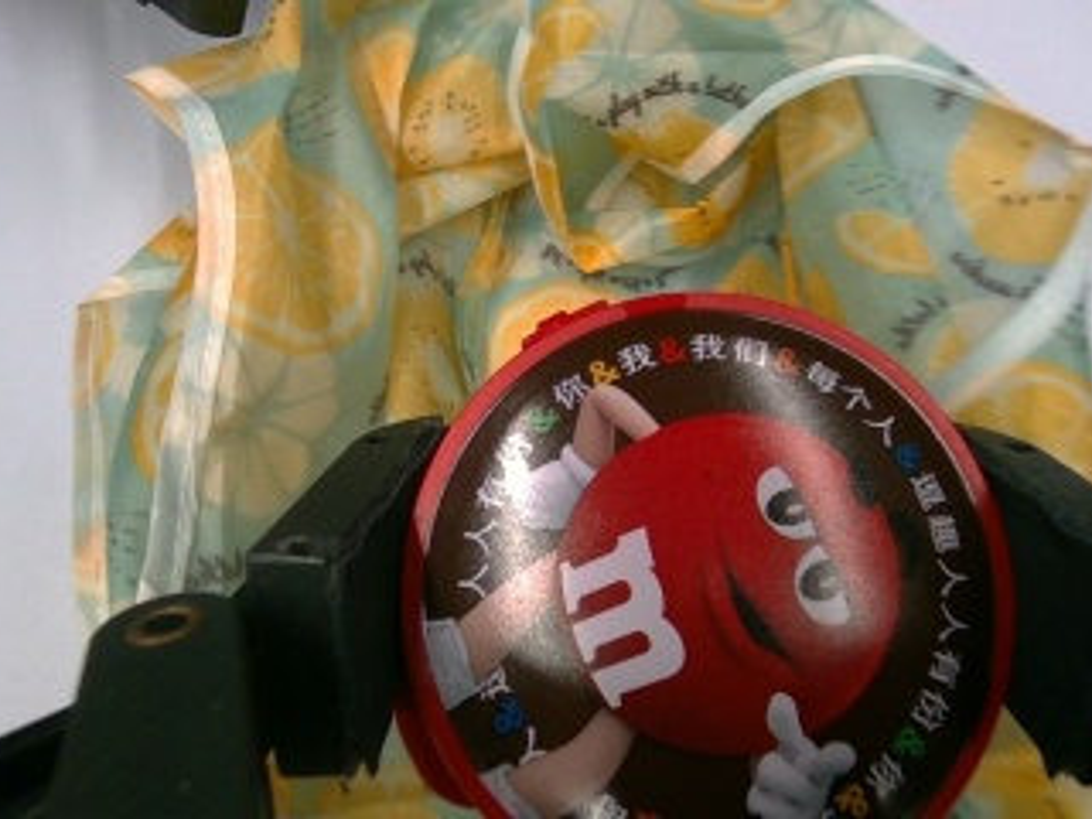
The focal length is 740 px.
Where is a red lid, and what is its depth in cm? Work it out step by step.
Location: (708, 575)
Opposite edges: (411, 554), (1004, 554)
Apparent size = 1004 - 411 = 593 px
Real size ≈ 6.2 cm
Depth = focal length * real size / apparent size = 740 * 6.2 / 593 = 7.7 cm
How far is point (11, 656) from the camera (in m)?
0.19
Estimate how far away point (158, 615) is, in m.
0.06
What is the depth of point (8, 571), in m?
0.20
